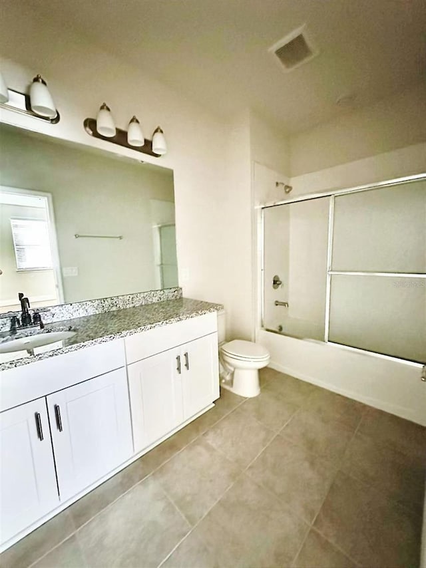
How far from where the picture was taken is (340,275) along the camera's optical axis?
8.69ft

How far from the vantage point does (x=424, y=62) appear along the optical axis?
5.57 feet

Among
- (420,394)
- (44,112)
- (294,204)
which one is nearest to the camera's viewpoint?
(44,112)

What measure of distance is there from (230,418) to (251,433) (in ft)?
0.65

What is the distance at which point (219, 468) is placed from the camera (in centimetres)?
135

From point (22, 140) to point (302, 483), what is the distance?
2.50 m

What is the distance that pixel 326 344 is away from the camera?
209 centimetres

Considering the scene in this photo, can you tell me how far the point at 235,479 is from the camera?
1280 mm

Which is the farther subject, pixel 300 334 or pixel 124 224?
pixel 300 334

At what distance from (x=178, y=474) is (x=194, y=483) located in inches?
4.4

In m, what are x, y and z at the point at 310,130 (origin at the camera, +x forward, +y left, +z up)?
(2.61, -1.12, 1.76)

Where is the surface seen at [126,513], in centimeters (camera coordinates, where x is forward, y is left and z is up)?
(113, 43, -113)

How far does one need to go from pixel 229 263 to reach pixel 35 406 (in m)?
1.99

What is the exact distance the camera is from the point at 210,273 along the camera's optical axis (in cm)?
239

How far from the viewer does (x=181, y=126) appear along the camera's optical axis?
6.68 ft

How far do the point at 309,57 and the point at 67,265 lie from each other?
2.25 metres

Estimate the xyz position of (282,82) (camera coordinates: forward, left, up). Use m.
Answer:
(1.89, -0.58, 1.67)

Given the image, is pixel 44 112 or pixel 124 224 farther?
pixel 124 224

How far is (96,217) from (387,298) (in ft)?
9.19

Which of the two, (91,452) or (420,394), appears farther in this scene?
(420,394)

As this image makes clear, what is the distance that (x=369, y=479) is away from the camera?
126cm

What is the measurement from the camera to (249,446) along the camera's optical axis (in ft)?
4.91

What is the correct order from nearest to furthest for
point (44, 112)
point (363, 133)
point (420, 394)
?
1. point (44, 112)
2. point (420, 394)
3. point (363, 133)
